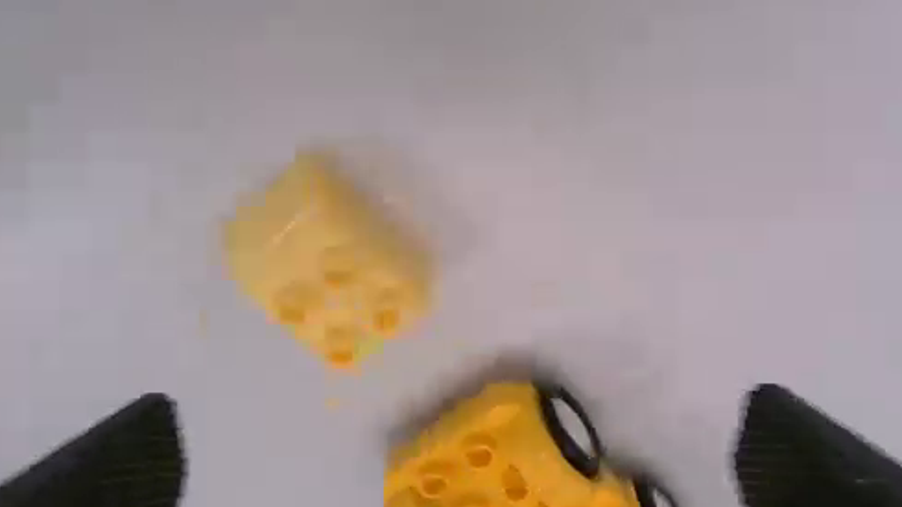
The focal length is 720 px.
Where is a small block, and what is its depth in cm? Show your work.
Location: (331, 264)
Edges: (255, 191), (394, 334)
Span in the image = √((394 - 255)² + (334 - 191)²) = 199 px
Actual span ≈ 4.9 cm
Distance = focal length · actual span / span in the image = 720 · 4.9 / 199 = 17.7 cm
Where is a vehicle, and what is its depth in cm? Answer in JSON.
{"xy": [489, 483], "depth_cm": 18.9}
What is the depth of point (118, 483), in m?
0.078
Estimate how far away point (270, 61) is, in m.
0.167
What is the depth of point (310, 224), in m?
0.163
